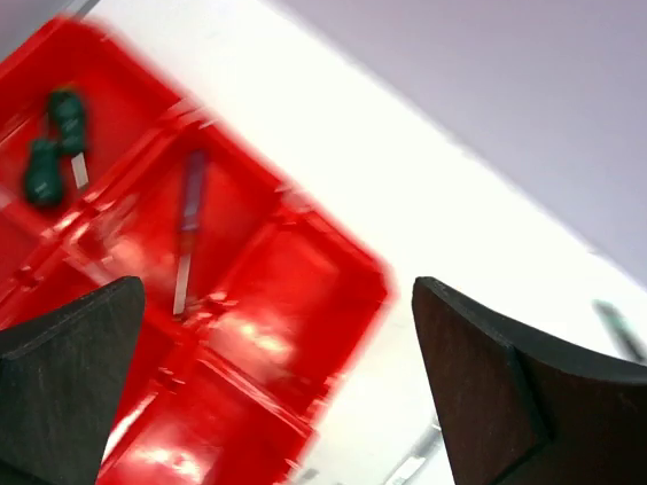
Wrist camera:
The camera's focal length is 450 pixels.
| L/R of the red tray at (228,385) w.r.t. gripper | Left. |
| the silver wrench at (427,445) sideways correction | 14.5 centimetres to the right. |
| the silver wrench at (427,445) ahead of fingertips along the gripper's axis | 4.3 centimetres. |
| fingertip advance needed to reach the red tray at (228,385) | 4.3 centimetres. |
